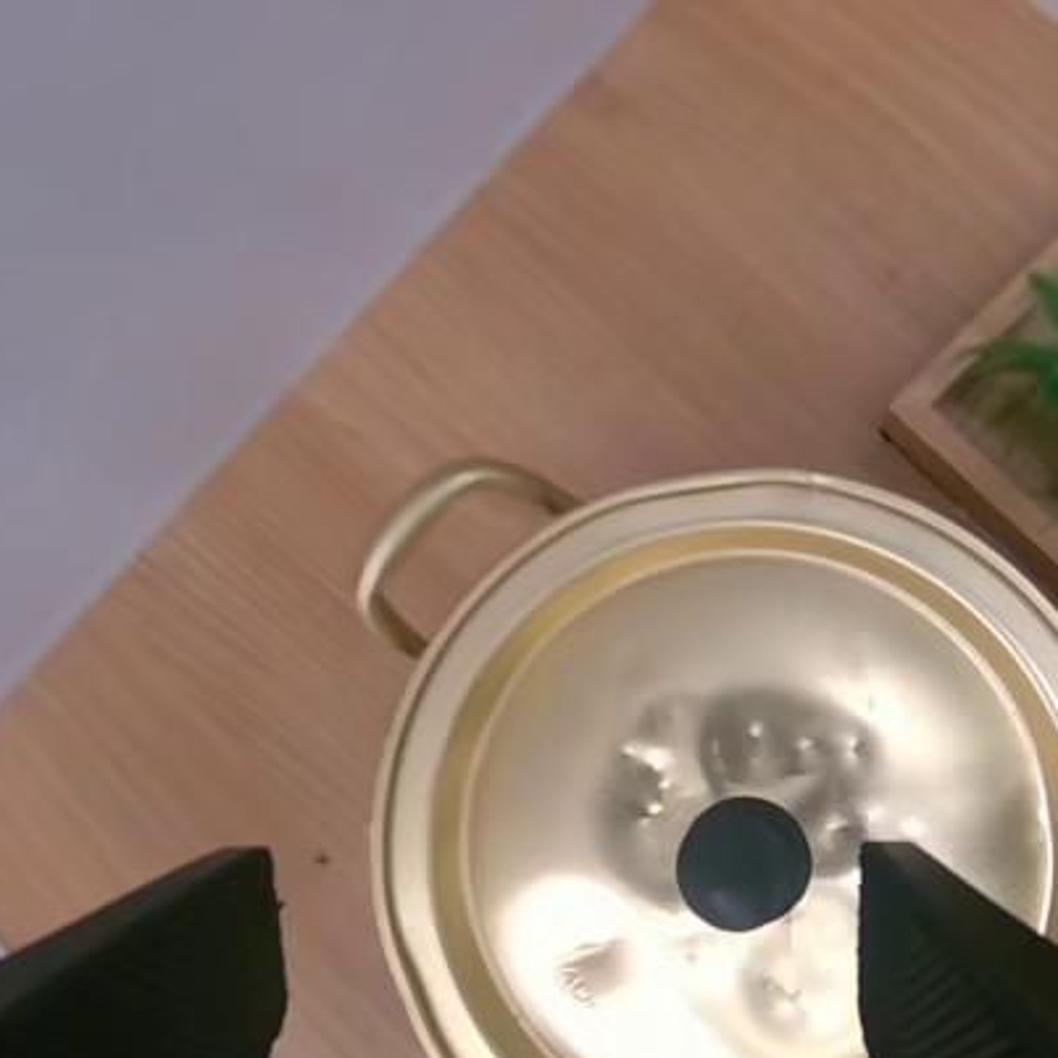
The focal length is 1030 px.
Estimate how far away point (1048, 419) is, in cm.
25.2
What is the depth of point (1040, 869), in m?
0.194
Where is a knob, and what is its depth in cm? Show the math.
Location: (743, 859)
Edges: (677, 863), (811, 863)
Span in the image = 811 - 677 = 134 px
Real span ≈ 2.4 cm
Distance from the camera = focal length · real span / span in the image = 1030 · 2.4 / 134 = 18.4 cm
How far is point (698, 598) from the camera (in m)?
0.198
